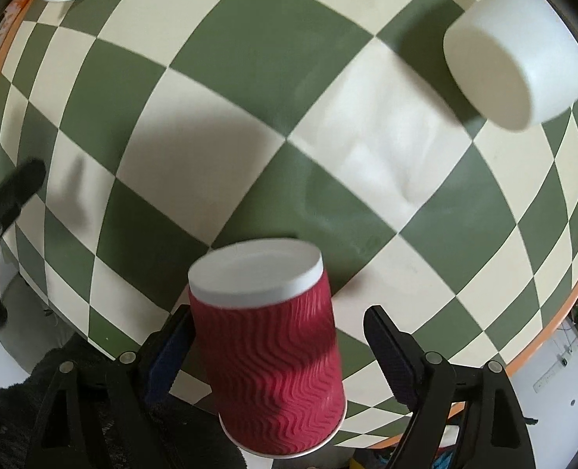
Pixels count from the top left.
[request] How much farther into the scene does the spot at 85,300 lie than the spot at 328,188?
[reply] 4.4 centimeters
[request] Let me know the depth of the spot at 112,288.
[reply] 13.7 centimeters
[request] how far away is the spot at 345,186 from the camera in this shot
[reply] 10.1 centimeters
